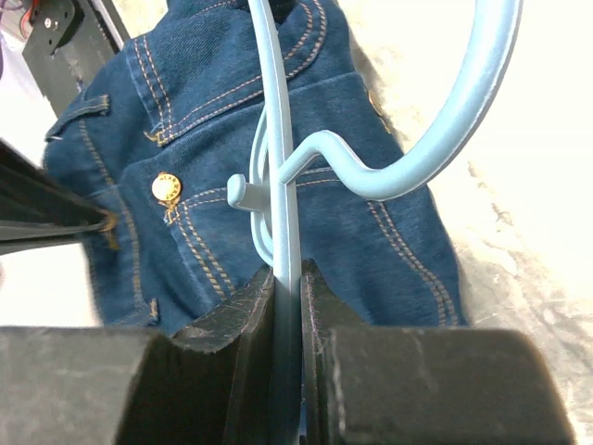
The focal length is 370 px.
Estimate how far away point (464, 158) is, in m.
0.232
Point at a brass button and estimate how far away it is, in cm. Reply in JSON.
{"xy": [168, 184], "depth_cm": 22.5}
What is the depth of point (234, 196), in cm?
13.6
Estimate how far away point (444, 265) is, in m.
0.197
